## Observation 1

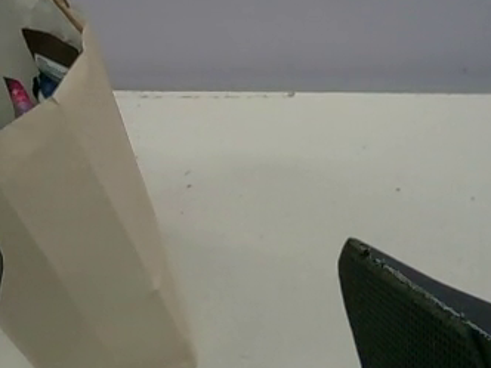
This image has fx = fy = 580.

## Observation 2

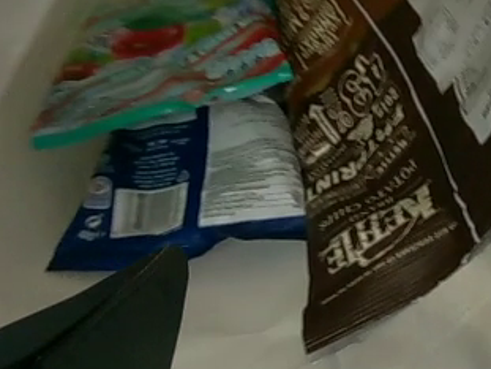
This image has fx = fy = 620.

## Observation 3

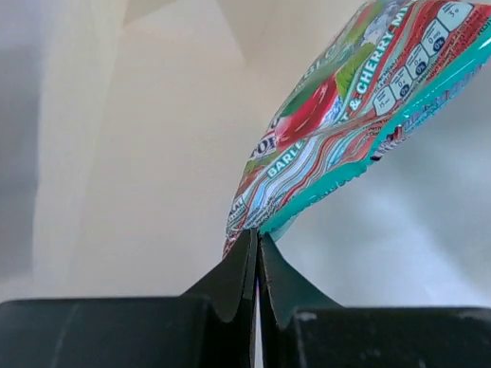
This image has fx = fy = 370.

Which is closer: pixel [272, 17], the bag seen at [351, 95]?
The bag seen at [351, 95] is the nearer one.
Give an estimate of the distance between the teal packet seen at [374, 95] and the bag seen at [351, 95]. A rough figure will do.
That's roughly 1cm.
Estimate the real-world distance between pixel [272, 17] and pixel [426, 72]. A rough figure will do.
Somewhere around 25cm.
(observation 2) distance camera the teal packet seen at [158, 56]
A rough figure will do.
I'd say 37cm.
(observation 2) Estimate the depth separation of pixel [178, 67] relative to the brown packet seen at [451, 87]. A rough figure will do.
Estimated 12cm.
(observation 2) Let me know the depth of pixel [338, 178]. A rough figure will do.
Approximately 30cm.
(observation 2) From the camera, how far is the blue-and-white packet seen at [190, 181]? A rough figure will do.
Depth: 37cm.
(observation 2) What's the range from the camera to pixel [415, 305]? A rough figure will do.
Its depth is about 22cm.
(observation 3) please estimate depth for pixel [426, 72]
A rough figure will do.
About 11cm.
